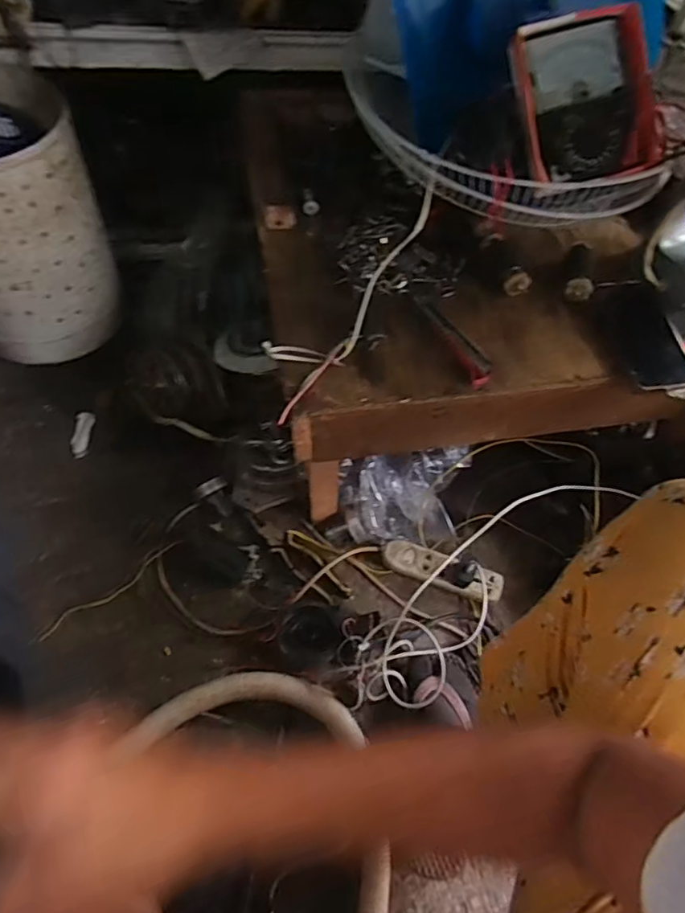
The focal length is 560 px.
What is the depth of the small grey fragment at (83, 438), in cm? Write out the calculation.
Edges: (87, 411), (77, 459)
Real size ~ 8.1 cm
Size in the image = sqrt((87 - 77)**2 + (459 - 411)**2) = 49 px
Distance = focal length * real size / size in the image = 560 * 8.1 / 49 = 92.6 cm
